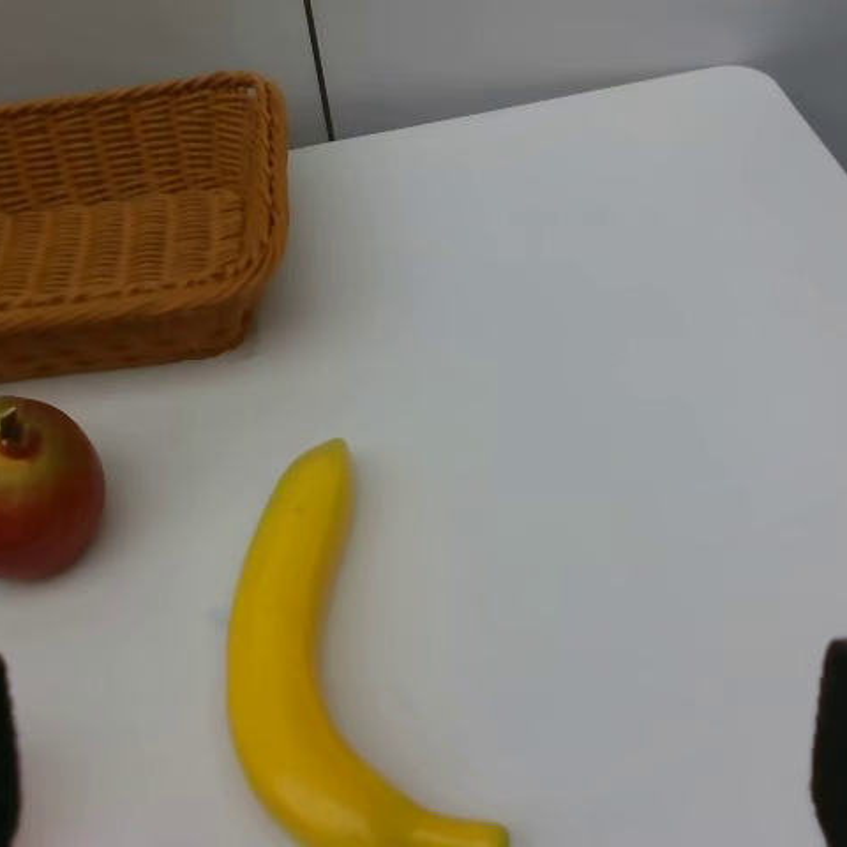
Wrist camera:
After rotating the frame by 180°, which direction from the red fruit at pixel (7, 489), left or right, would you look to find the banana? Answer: Left
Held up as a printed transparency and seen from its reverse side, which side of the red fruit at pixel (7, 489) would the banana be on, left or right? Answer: Left
